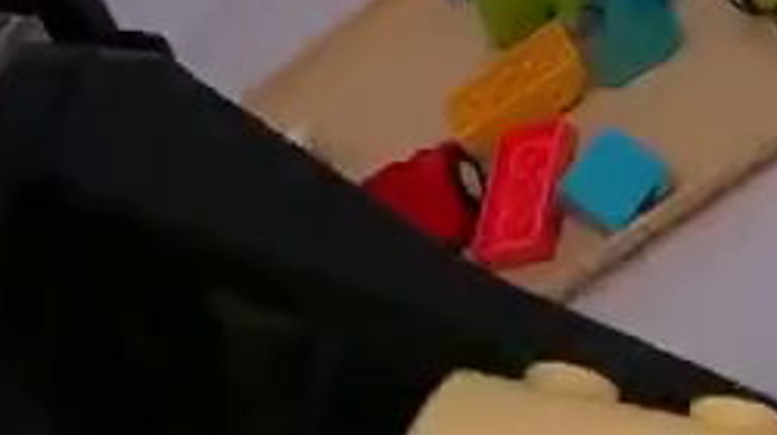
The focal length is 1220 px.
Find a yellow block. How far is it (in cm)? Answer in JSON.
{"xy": [536, 82], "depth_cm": 52.2}
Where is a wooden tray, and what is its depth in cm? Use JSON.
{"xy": [735, 97], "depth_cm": 47.7}
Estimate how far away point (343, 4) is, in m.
0.731
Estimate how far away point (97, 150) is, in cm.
12.1
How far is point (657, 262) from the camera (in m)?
0.449
